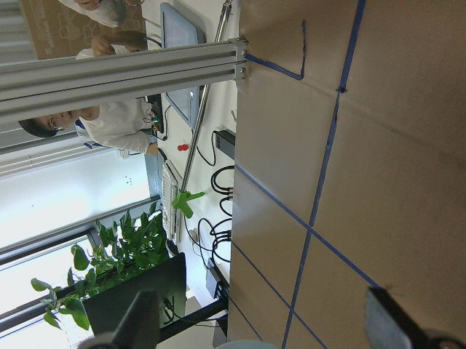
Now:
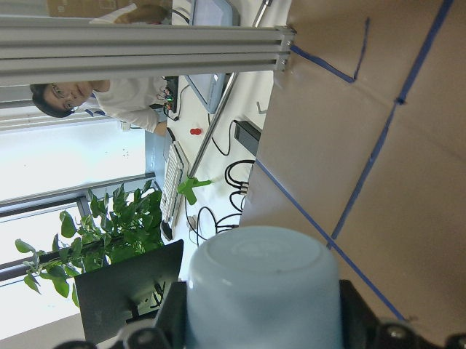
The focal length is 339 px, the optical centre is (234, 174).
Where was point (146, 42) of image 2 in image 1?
[109, 70]
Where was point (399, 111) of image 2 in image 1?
[342, 99]
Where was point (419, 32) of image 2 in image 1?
[345, 26]
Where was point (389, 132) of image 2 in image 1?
[338, 119]
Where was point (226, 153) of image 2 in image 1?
[212, 163]
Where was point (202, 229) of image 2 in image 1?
[204, 240]
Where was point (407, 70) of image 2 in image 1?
[341, 61]
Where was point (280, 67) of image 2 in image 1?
[240, 76]
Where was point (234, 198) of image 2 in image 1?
[224, 205]
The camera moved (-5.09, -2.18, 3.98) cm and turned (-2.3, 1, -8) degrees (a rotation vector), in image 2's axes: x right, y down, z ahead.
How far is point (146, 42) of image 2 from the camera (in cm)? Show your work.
Same point in image 1: (109, 70)
Lens distortion: small
Without the rotation = (109, 70) rotated by (2.3, -1, 8) degrees = (117, 37)
Disparity in x = 117 - 146 = -29 px
Pixels from centre = 117 - 234 = -117 px
Depth = (focal length * move right - pixels from centre * move ahead) / disparity = (339 * (-5.09) - (-117) * 3.98) / (-29) = (-1725.51 - (-465.66)) / (-29) = -1259.85 / (-29) = 43.4 cm
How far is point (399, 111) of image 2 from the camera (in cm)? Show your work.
Same point in image 1: (342, 99)
Lens distortion: small
Without the rotation = (342, 99) rotated by (2.3, -1, 8) degrees = (347, 101)
Disparity in x = 347 - 399 = -52 px
Pixels from centre = 347 - 234 = 113 px
Depth = (focal length * move right - pixels from centre * move ahead) / disparity = (339 * (-5.09) - 113 * 3.98) / (-52) = (-1725.51 - 449.74) / (-52) = -2175.25 / (-52) = 41.8 cm
